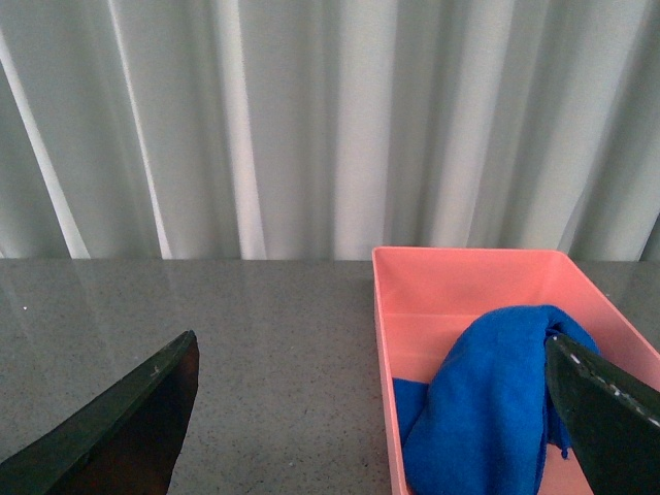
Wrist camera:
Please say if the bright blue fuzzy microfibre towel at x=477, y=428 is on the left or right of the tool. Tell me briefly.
Hmm, right.
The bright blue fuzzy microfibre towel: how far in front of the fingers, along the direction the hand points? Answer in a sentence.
That'd be 15.1 centimetres.
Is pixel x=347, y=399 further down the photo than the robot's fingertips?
Yes.
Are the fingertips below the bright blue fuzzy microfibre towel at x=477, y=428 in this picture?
No.
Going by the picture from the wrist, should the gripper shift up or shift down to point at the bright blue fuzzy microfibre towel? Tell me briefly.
Down, in the camera frame.
